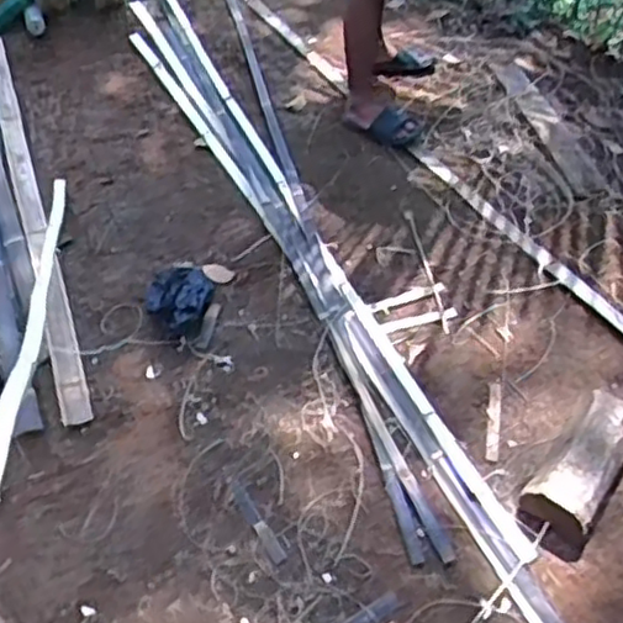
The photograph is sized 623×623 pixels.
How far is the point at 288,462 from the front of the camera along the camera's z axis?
1.75m

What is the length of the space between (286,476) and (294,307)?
452mm

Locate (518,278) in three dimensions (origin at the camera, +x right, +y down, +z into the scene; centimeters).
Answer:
(52.1, -8.4, 207.4)

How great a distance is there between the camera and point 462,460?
1.72 m

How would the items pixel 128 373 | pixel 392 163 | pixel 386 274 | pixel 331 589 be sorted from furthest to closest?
pixel 392 163, pixel 386 274, pixel 128 373, pixel 331 589

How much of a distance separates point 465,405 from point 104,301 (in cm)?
92.6

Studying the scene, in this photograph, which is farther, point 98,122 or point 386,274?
point 98,122

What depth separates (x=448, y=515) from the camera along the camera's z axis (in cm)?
164.5

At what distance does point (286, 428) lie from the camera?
5.895 feet

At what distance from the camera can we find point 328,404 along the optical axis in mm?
1831

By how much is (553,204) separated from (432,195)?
1.069ft

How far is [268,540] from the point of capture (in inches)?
64.73

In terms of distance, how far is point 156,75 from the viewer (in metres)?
2.68

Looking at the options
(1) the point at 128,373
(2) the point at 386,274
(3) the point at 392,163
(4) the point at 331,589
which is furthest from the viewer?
(3) the point at 392,163

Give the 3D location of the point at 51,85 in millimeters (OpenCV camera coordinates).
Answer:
(-847, -734, 2658)

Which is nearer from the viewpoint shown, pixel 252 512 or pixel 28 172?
pixel 252 512

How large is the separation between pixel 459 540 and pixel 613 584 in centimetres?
28.4

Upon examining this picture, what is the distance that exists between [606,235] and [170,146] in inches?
50.77

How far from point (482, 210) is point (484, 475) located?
817 mm

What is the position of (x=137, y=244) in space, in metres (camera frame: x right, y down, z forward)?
(-0.470, -0.180, 2.220)

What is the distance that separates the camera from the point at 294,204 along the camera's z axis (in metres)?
2.30

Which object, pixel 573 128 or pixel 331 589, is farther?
pixel 573 128

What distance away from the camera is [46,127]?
99.92 inches
